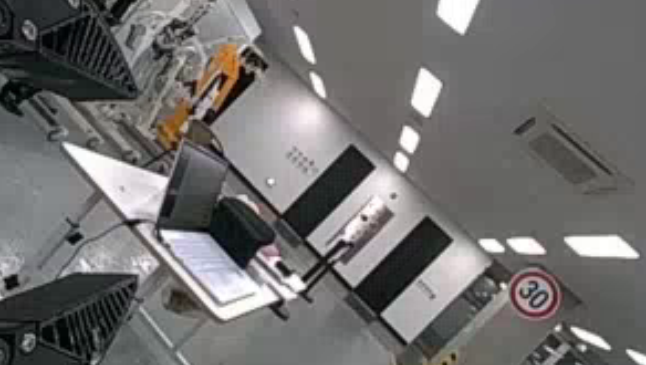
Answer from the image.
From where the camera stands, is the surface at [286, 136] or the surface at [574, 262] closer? the surface at [574, 262]
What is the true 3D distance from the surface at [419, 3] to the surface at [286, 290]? approximately 9.9 ft
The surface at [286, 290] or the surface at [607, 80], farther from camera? the surface at [607, 80]
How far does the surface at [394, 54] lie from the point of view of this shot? approximately 16.9 ft
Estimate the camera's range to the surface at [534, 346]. approximately 24.5 ft
